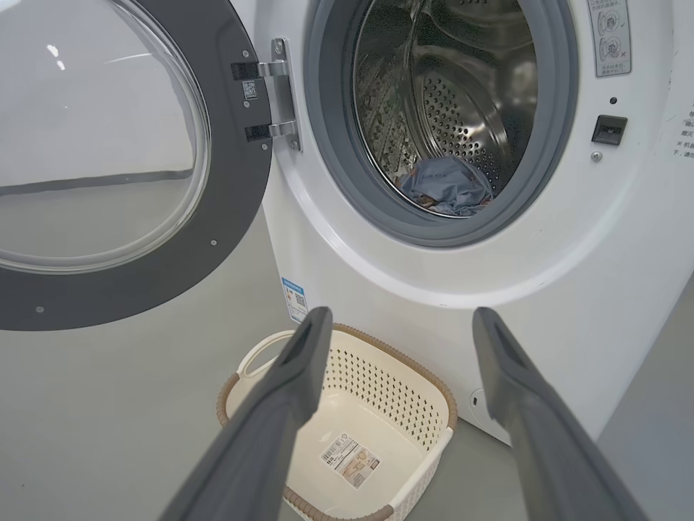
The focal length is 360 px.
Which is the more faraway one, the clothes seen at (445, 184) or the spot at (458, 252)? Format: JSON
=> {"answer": "clothes seen at (445, 184)"}
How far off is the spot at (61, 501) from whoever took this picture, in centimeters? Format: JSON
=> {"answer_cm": 49.1}
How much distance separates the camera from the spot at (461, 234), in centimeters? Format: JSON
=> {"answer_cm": 39.3}
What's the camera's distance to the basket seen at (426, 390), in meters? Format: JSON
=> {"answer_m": 0.453}
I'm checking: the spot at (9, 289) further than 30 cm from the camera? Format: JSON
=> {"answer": true}
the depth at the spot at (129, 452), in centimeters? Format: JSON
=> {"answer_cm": 54.3}
